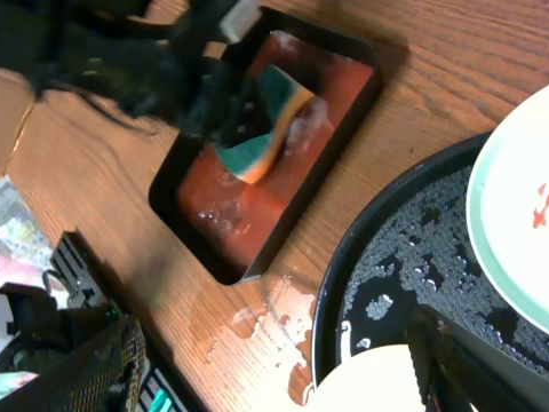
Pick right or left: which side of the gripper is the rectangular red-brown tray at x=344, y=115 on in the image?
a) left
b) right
b
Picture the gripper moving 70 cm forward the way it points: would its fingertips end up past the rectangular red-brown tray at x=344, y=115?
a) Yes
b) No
a
